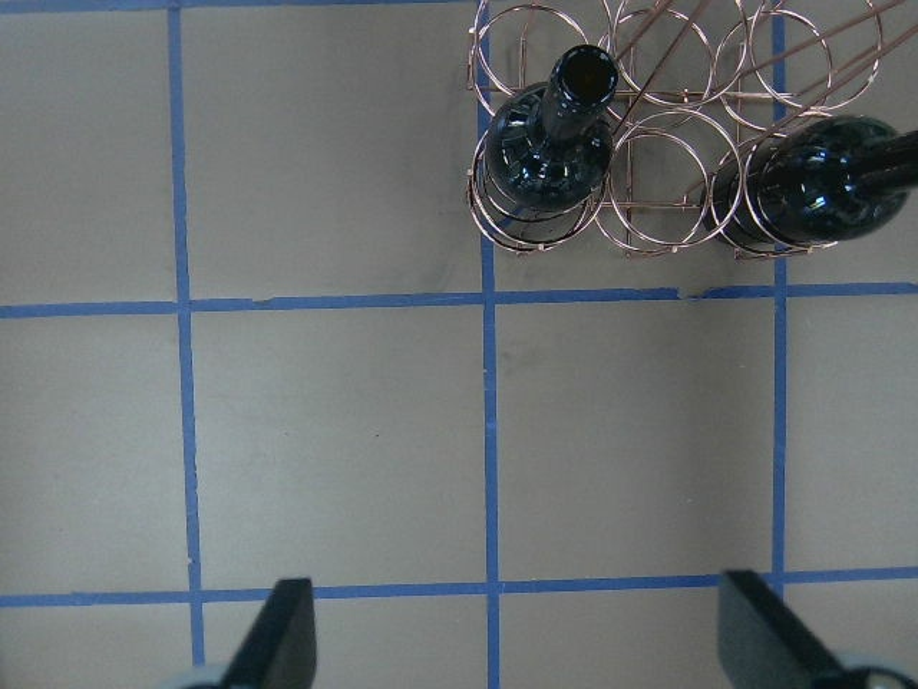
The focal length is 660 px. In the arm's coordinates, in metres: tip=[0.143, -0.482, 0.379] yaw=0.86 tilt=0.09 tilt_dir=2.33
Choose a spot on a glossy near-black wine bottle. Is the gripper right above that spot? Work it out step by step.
Glossy near-black wine bottle: at (836, 180)
Spot straight below the gripper: (475, 415)
Error right in the picture ≈ 0.195 m
Error up in the picture ≈ 0.144 m
Picture right, in the arm's axes = (cos(yaw), sin(yaw)) = (cos(0.86), sin(0.86)) = (0.652, 0.758)
Picture up, in the arm's axes = (-sin(yaw), cos(yaw)) = (-0.758, 0.652)
Move = error right * picture right + error up * picture up = 0.195 * (0.652, 0.758) + 0.144 * (-0.758, 0.652) = (0.018, 0.242) m
Target = tip + move = (0.143, -0.482) + (0.018, 0.242) = (0.161, -0.240) m
Length of the move = sqrt(0.018^2 + 0.242^2) = 0.243 m
Lined up (within 0.02 m)? 0.243 >= 0.02, so no
